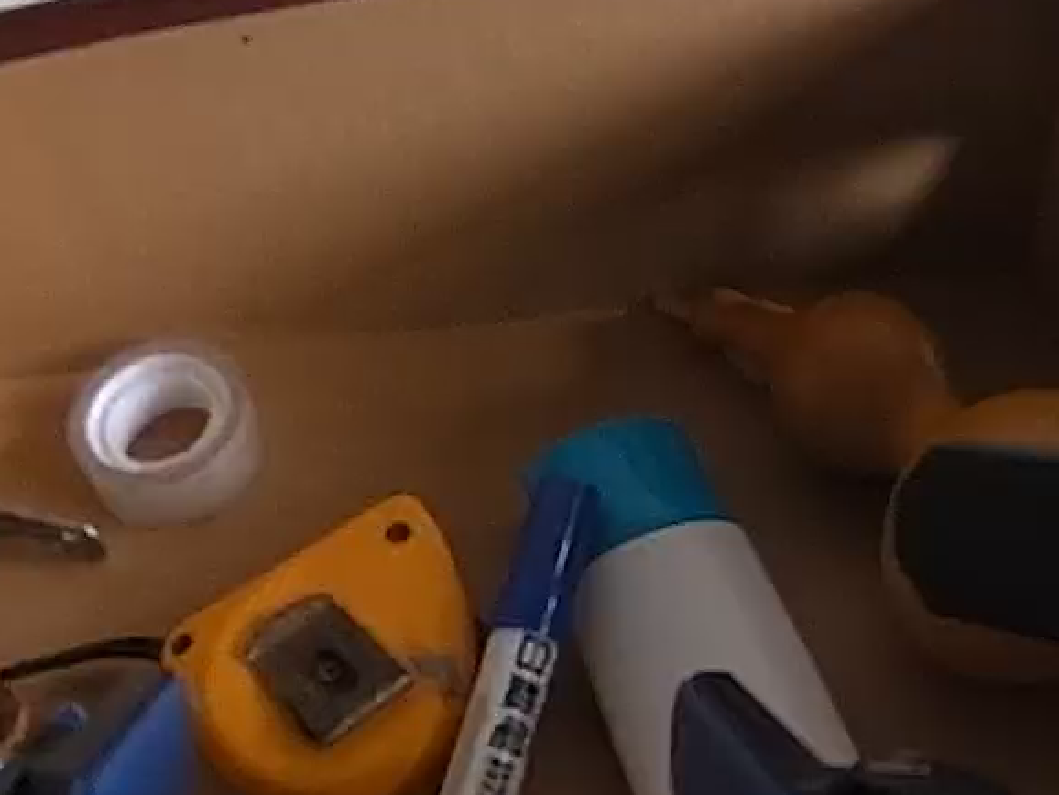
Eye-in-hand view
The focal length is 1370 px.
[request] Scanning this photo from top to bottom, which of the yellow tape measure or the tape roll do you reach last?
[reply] The yellow tape measure.
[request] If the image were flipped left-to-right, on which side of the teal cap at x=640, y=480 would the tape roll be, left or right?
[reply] Right.
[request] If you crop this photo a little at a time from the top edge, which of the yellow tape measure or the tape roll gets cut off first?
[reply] The tape roll.
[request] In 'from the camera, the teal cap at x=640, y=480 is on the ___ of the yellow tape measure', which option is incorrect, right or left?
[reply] Left.
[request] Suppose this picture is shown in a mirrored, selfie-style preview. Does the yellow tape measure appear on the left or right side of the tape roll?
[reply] Left.
